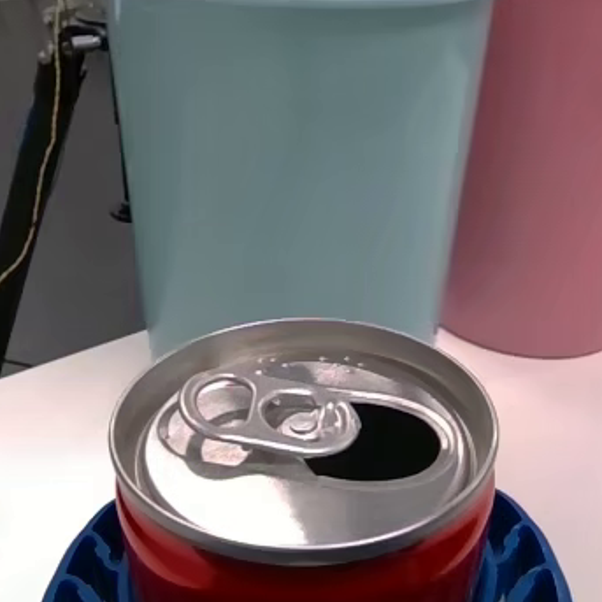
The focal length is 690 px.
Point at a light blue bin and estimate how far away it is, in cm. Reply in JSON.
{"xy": [265, 130], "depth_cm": 23.4}
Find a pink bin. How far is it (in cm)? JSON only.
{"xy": [594, 86], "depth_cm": 33.0}
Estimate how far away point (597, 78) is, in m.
0.327
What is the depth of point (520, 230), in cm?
38.1
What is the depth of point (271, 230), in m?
0.255
